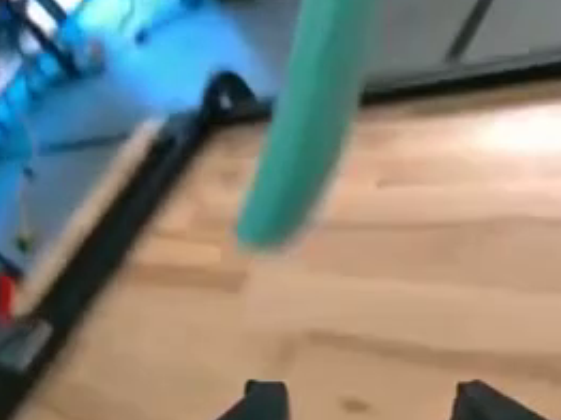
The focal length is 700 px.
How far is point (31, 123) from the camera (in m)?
4.481
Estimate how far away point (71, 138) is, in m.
3.901
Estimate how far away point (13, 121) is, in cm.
429.5
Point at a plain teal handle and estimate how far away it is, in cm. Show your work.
Position in the image: (320, 95)
Edge pixels: (287, 72), (359, 91)
Size in pixels = √((359 - 287)² + (91 - 72)²) = 74 px
True size ≈ 1.6 cm
Depth = focal length · true size / size in pixels = 700 · 1.6 / 74 = 15.1 cm
